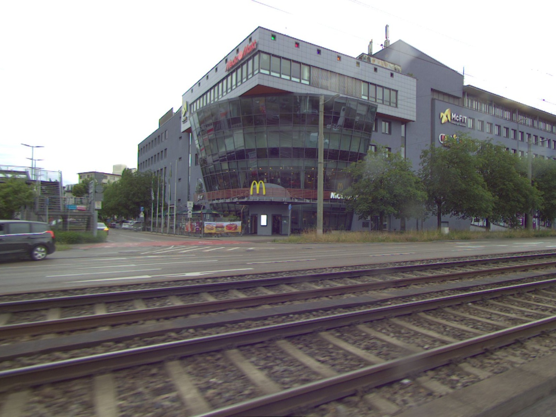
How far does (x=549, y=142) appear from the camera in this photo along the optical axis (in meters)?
70.3

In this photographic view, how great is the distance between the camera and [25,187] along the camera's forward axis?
23.9 m

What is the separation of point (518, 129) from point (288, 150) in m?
51.2

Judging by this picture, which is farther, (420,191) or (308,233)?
(420,191)

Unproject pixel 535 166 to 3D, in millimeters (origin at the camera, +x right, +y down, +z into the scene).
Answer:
(31509, -4968, 41972)

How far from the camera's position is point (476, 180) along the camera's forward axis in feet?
111

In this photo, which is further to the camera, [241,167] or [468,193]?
[241,167]

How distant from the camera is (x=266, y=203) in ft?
127

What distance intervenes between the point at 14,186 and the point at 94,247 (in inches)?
346

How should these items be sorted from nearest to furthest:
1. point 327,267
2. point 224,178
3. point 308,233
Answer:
point 327,267 → point 308,233 → point 224,178

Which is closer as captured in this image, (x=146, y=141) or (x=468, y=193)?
(x=468, y=193)

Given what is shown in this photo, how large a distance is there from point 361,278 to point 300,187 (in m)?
28.7

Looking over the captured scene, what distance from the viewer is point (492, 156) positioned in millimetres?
37298

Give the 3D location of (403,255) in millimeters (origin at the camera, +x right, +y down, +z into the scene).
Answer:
(4849, 1758, 13172)

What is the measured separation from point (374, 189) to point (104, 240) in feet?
70.5

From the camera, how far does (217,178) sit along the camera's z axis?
48.9 m

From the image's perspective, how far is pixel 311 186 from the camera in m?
40.6

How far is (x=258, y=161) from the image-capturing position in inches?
1604

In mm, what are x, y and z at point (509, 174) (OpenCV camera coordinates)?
(24844, -3449, 36784)

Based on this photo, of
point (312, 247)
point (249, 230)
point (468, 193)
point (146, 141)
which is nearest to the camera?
point (312, 247)

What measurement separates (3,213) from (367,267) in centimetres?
2435

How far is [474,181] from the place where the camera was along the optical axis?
33.3 meters

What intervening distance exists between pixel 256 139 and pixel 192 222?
41.8 feet
